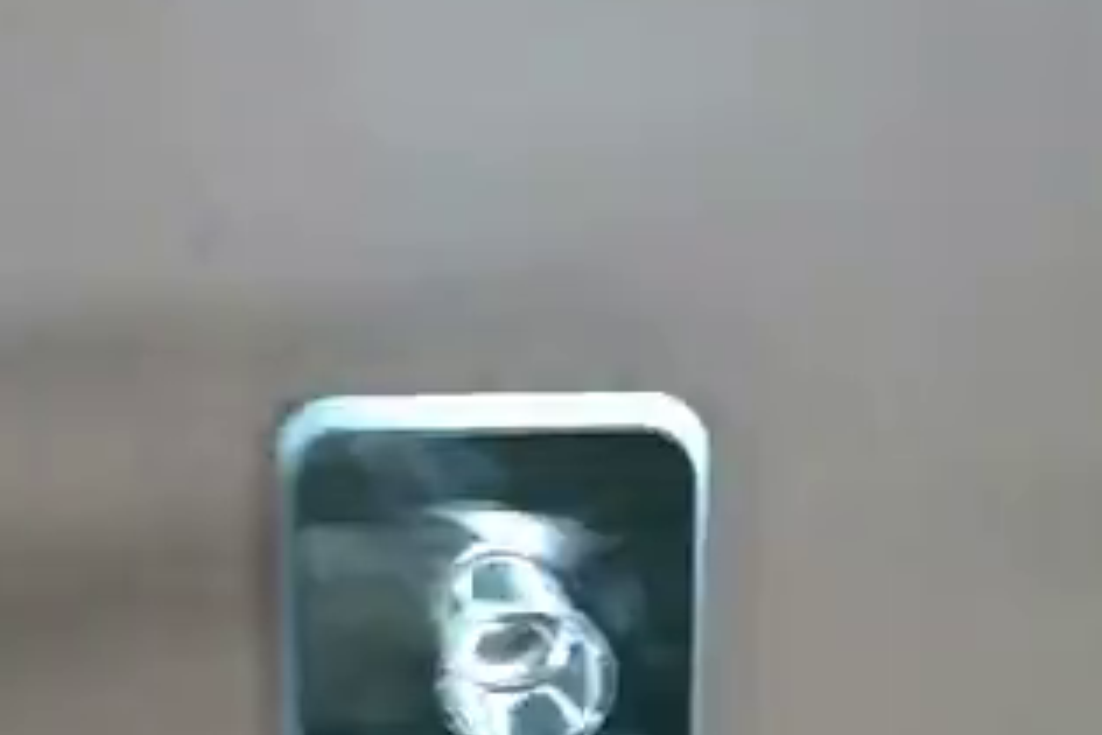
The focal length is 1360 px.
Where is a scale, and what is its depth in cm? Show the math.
Pixel: (369, 684)
Opposite edges: (286, 677), (696, 673)
Span in pixels = √((696 - 286)² + (677 - 673)²) = 410 px
Actual span ≈ 14.4 cm
Distance = focal length × actual span / span in pixels = 1360 × 14.4 / 410 = 47.8 cm
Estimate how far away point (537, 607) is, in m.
0.470
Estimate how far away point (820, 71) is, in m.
0.481
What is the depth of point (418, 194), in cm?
47.6
